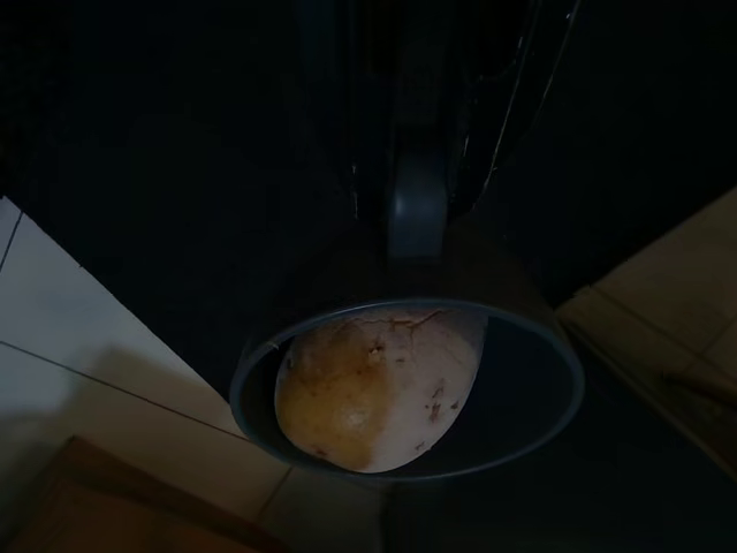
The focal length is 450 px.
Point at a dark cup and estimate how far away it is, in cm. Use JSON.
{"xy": [533, 408], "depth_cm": 12.9}
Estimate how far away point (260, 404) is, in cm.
12.7
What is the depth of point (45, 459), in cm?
83.1
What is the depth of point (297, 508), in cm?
93.6
